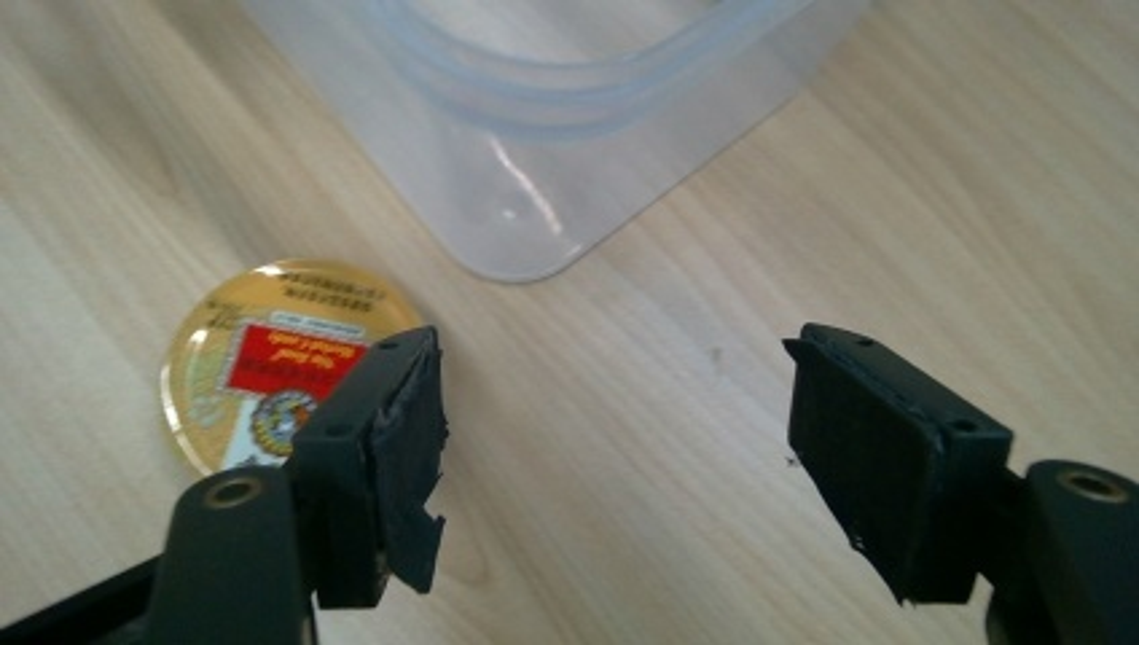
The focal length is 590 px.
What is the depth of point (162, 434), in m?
0.17
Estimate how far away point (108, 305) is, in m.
0.17
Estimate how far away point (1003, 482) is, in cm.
6.7
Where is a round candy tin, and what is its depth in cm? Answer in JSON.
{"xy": [278, 331], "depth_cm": 15.5}
